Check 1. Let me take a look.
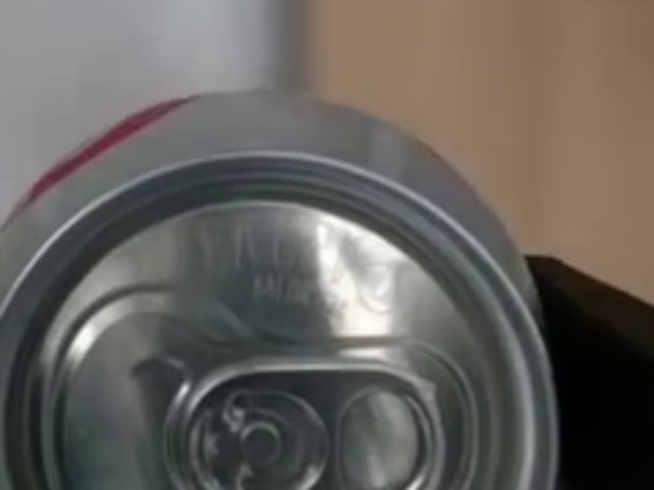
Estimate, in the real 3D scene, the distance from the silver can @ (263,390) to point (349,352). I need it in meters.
0.010 m
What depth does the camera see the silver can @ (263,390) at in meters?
0.097 m
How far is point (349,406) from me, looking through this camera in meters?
0.099 m
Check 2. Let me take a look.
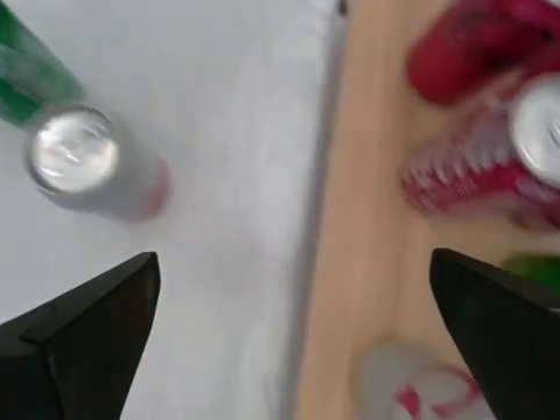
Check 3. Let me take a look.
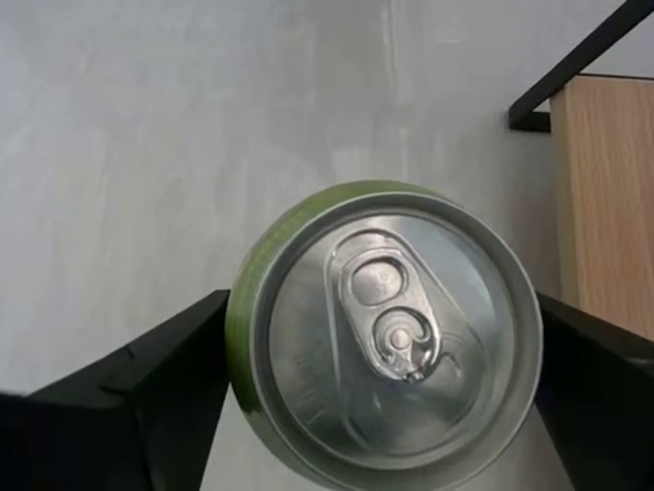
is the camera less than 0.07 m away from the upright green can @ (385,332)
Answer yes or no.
No
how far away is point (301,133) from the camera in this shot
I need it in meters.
0.219 m
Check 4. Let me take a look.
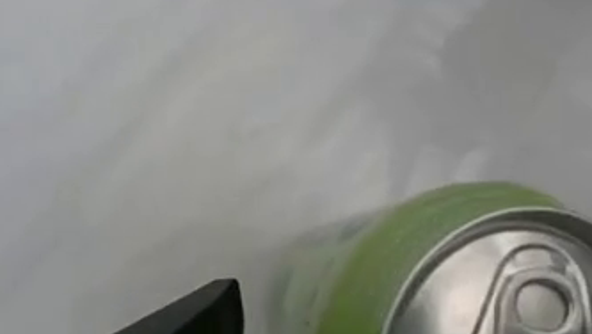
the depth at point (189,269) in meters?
0.199 m
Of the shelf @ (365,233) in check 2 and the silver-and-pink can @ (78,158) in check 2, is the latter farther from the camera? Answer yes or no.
No
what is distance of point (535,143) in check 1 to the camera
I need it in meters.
0.287 m
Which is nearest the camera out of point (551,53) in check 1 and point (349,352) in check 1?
Point (349,352) in check 1
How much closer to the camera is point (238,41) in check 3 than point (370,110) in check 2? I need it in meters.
0.084 m
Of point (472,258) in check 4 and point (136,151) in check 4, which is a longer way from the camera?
Point (136,151) in check 4
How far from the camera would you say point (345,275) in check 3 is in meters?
0.085 m
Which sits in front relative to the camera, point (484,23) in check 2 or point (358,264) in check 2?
Point (484,23) in check 2
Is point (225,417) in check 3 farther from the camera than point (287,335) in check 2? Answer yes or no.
No
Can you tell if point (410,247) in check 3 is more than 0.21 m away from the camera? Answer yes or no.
No
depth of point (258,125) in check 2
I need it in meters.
0.350 m
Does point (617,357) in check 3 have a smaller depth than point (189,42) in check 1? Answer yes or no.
Yes
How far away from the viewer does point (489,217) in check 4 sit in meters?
0.081 m
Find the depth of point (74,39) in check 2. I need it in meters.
0.337 m
